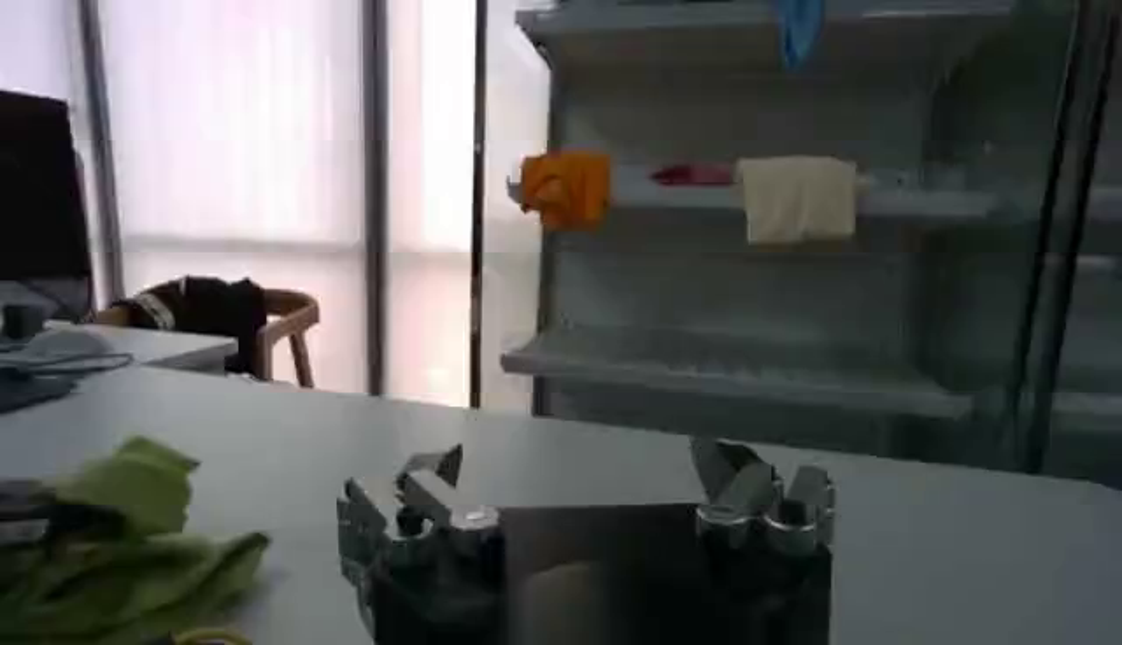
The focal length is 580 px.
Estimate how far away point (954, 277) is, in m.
1.242
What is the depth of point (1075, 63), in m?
0.846
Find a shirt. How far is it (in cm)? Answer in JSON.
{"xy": [146, 489], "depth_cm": 32.8}
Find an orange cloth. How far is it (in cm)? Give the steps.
Location: (565, 184)
Endpoints: (518, 191), (609, 191)
Apparent span = 609 − 518 = 91 px
Physical span ≈ 18.9 cm
Distance = focal length × physical span / apparent span = 580 × 18.9 / 91 = 120.5 cm
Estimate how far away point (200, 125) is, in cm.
212.2
